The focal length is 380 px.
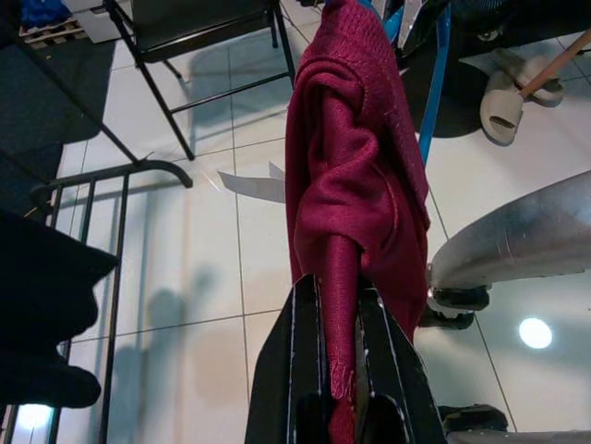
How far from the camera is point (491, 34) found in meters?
1.128

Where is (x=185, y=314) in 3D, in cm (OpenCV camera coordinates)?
(-28.5, 24.6, 97.7)

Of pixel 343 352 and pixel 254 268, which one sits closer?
pixel 343 352

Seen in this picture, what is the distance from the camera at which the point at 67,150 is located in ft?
4.282

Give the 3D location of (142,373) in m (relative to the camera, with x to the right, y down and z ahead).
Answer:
(-0.378, 0.383, 0.931)

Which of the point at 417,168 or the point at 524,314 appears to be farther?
the point at 524,314

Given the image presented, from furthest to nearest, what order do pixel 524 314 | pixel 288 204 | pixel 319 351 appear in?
pixel 524 314
pixel 288 204
pixel 319 351

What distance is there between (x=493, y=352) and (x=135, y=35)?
1182 millimetres

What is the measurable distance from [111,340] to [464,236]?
78.3 cm

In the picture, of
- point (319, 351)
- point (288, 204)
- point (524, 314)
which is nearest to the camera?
point (319, 351)

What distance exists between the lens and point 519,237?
0.389 metres

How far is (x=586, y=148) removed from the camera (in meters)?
1.010

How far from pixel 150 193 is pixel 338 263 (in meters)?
1.187

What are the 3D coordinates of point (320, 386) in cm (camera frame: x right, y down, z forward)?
(0.5, 2.9, 6.6)

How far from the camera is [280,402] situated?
6.4cm

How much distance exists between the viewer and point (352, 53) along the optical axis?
95mm

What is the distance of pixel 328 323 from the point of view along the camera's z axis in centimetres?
8.2

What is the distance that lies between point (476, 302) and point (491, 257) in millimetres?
155

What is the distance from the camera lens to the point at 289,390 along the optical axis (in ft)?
0.215

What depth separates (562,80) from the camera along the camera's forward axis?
1.130 metres

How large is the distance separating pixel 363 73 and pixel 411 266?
0.064 meters

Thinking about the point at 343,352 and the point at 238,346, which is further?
the point at 238,346
